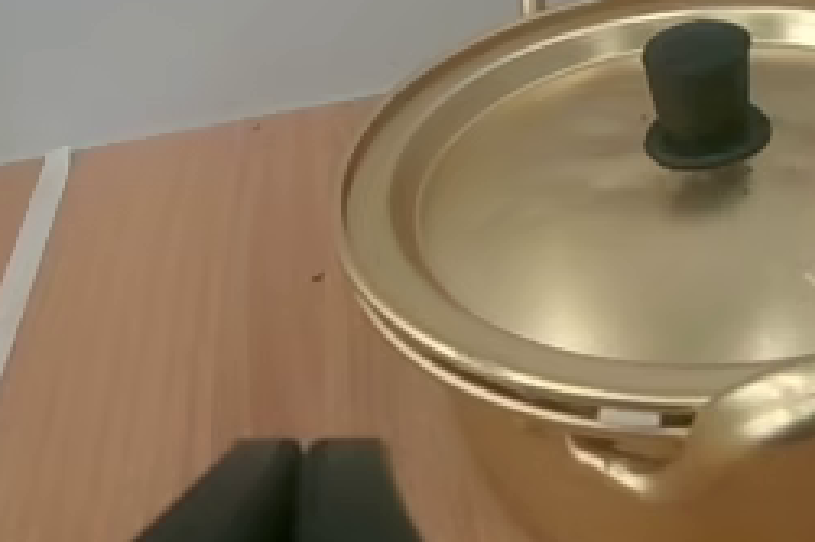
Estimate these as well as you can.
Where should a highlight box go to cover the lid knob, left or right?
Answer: Right.
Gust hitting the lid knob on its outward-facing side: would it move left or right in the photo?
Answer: Left.
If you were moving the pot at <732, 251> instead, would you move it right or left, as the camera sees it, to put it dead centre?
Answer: Left.
